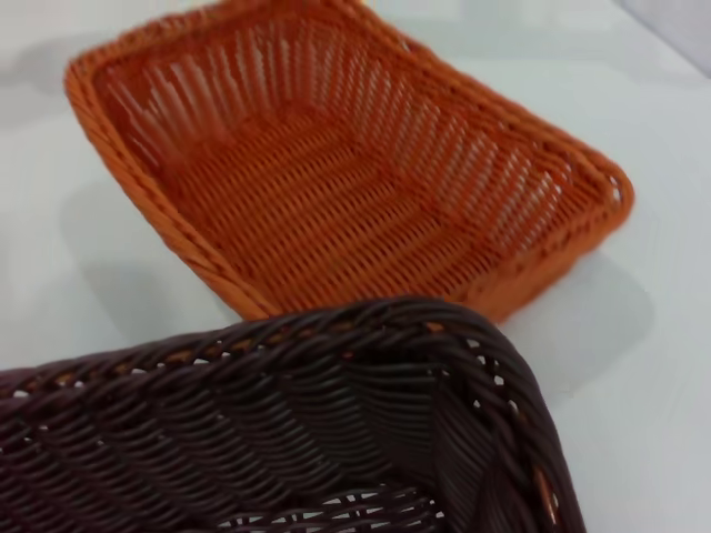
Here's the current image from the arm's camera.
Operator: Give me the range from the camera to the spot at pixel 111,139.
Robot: 14.4 inches
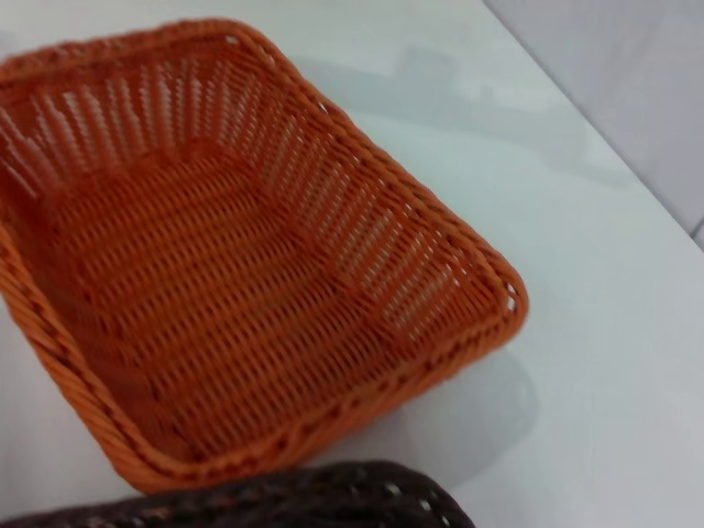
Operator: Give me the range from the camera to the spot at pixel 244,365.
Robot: 14.1 inches
